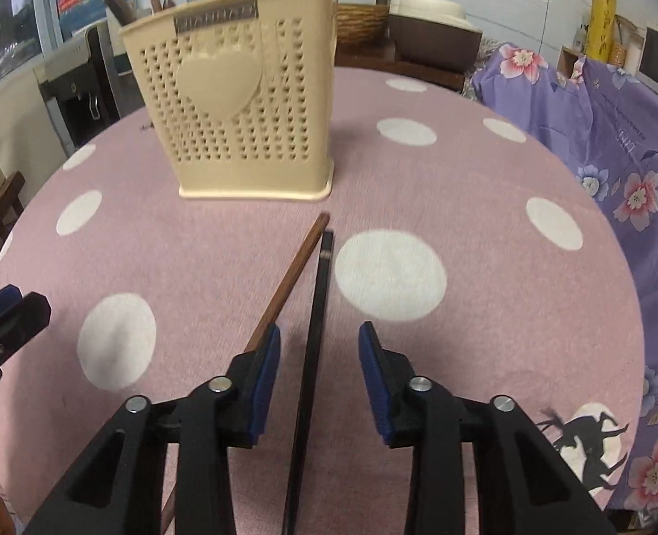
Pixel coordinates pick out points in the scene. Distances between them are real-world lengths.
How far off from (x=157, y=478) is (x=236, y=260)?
144 mm

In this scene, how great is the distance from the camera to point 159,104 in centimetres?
15.0

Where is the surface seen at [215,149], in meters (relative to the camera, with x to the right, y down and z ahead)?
(-0.082, -0.085, 0.183)

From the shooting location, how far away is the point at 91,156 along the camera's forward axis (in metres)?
0.298

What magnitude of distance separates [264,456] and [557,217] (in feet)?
1.008

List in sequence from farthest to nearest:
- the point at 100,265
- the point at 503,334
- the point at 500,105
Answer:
the point at 500,105 → the point at 100,265 → the point at 503,334

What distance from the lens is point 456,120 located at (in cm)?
32.4

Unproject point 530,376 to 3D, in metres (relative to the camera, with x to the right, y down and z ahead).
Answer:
(0.119, 0.065, 0.129)

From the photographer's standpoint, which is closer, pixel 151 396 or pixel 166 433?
pixel 166 433

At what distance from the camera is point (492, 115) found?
0.355 m

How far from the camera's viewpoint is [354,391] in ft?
0.432

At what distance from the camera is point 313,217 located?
8.01 inches

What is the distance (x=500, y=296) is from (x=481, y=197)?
0.339 feet

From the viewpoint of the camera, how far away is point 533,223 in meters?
0.206

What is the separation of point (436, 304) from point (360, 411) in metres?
0.077

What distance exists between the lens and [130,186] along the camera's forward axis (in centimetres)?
23.8

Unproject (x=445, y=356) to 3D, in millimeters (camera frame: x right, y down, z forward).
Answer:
(63, 49, 142)

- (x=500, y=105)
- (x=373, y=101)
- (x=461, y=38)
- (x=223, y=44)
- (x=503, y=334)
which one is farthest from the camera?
(x=500, y=105)

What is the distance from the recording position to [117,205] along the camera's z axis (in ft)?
0.723

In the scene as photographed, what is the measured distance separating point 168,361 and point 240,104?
0.160 meters

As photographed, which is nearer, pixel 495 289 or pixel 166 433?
pixel 166 433

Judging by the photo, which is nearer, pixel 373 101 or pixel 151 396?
pixel 151 396

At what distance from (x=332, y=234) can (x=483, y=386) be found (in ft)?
0.439
